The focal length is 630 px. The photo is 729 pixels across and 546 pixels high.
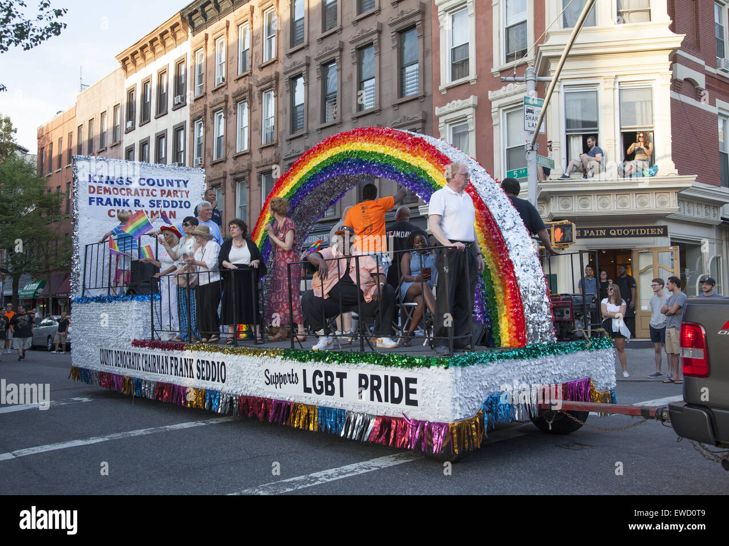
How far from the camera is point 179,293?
884 cm

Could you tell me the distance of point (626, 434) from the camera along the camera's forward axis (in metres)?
6.51

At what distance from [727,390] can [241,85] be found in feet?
86.6

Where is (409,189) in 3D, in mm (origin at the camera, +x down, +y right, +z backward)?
(-937, 506, -7056)

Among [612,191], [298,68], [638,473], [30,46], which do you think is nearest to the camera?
[638,473]

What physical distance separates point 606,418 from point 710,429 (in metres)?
3.80

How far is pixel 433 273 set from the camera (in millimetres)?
7604

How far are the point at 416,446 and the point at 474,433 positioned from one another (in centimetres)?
54

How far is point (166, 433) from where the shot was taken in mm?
6778

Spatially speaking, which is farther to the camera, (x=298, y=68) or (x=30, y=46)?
(x=298, y=68)

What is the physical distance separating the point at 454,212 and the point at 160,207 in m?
7.07

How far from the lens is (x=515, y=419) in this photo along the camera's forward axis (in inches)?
211

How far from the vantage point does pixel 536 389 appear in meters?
5.44

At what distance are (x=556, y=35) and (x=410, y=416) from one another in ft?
47.5

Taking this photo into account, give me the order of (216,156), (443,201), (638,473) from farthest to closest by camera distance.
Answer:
(216,156)
(443,201)
(638,473)

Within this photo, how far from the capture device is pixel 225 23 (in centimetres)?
2815

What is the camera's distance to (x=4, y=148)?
39055 millimetres

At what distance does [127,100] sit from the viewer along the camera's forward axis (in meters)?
35.7

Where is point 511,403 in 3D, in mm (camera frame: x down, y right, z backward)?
(1089, 1225, -5258)

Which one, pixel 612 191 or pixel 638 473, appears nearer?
pixel 638 473

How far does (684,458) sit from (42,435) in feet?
21.1

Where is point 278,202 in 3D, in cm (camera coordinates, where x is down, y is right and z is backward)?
(-93, -113, -825)

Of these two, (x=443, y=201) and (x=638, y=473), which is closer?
(x=638, y=473)
